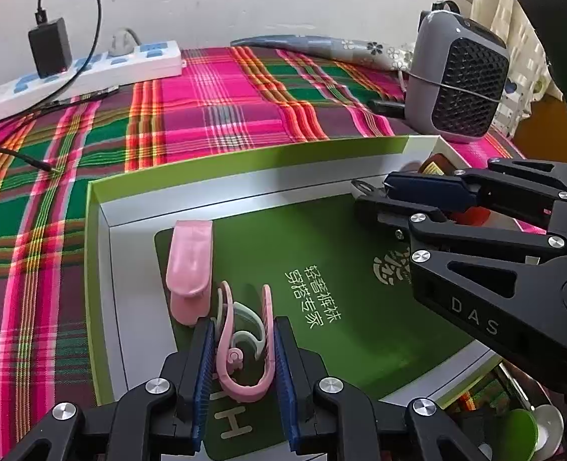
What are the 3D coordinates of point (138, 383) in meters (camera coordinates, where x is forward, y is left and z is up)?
(0.104, 0.058, -0.062)

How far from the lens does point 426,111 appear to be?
25.2 cm

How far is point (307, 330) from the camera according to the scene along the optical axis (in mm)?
134

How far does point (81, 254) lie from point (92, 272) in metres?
0.048

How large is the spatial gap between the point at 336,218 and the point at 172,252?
0.098 metres

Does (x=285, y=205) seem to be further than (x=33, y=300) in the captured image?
Yes

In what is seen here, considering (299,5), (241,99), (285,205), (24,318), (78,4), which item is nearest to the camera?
(24,318)

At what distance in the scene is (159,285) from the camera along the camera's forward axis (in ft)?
0.445

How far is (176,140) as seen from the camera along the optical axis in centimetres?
21.2

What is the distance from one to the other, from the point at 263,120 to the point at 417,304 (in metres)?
0.179

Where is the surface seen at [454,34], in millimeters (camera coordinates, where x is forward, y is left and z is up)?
(196, -153, 167)

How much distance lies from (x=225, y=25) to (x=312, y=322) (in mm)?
538

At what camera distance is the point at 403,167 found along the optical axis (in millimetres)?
220

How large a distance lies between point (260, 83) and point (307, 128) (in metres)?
0.101

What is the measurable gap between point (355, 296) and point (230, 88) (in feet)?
0.797

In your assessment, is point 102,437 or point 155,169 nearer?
point 102,437

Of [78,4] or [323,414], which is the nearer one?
[323,414]

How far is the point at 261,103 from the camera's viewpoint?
259 millimetres

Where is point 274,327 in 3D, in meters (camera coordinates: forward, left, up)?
(0.110, 0.003, -0.035)

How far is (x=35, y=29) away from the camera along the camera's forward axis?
0.197 m

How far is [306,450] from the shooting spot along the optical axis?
6.3cm

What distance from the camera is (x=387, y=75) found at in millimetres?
392

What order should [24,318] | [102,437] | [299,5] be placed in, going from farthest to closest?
[299,5], [24,318], [102,437]
